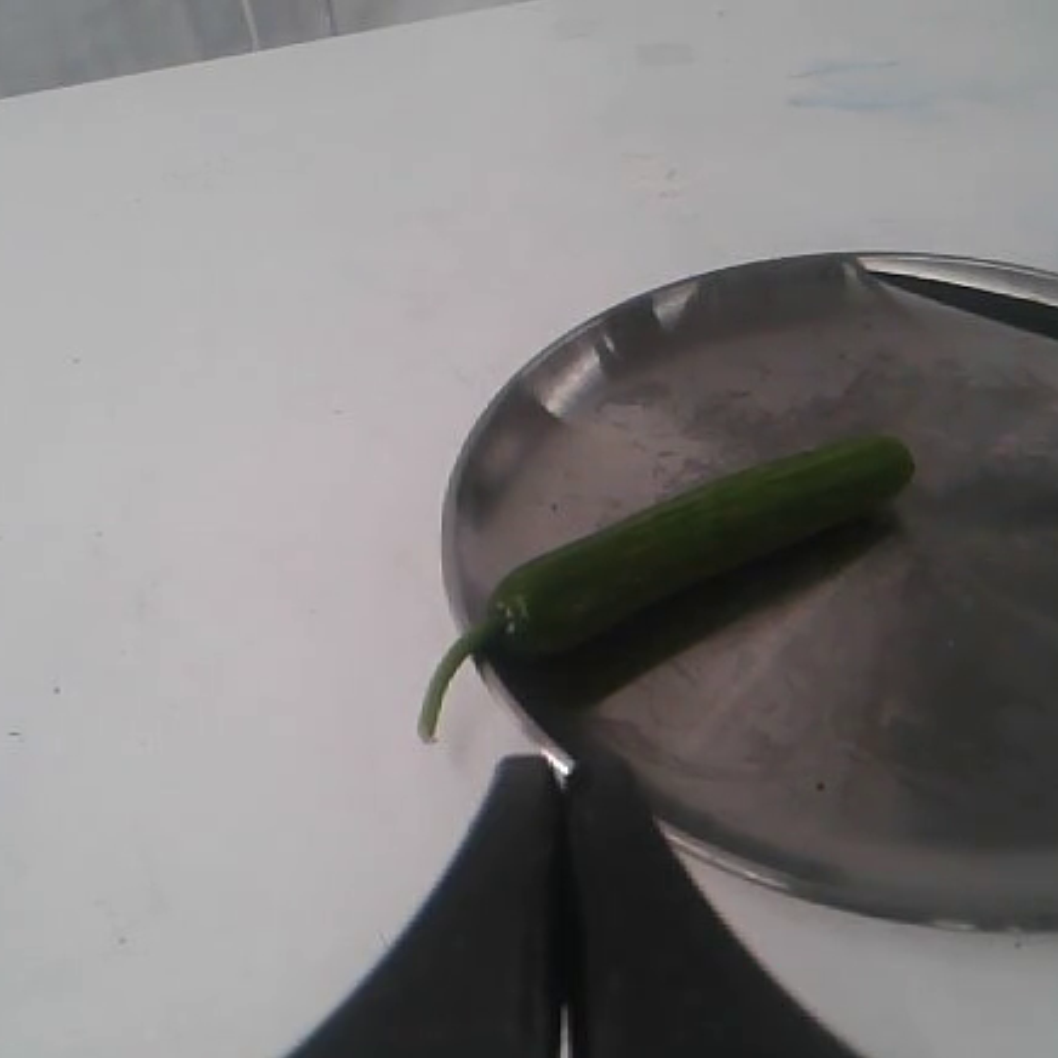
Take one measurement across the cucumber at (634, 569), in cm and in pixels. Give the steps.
Physical size: about 14.4 cm
Opposite edges: (434, 674), (890, 437)
Size in pixels = sqrt((890 - 434)^2 + (674 - 437)^2) = 514 px
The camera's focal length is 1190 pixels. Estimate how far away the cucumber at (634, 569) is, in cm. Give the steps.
Depth = focal length * physical size / size in pixels = 1190 * 14.4 / 514 = 33.3 cm
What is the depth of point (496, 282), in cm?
46.8
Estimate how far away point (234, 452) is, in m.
0.39
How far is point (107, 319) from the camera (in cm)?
46.6
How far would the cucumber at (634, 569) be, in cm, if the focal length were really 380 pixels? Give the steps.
Depth = focal length * physical size / size in pixels = 380 * 14.4 / 514 = 10.6 cm
